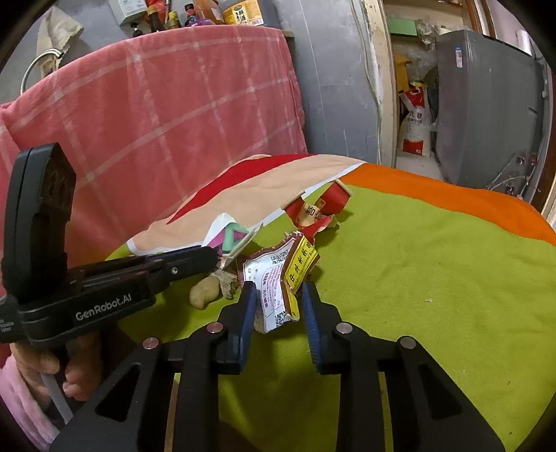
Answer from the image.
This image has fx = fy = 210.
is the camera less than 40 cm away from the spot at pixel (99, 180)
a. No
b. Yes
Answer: b.
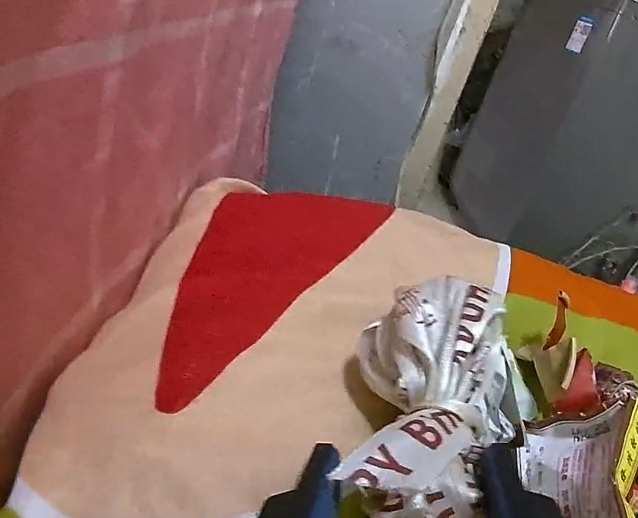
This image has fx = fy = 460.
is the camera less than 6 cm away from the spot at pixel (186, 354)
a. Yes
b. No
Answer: b.
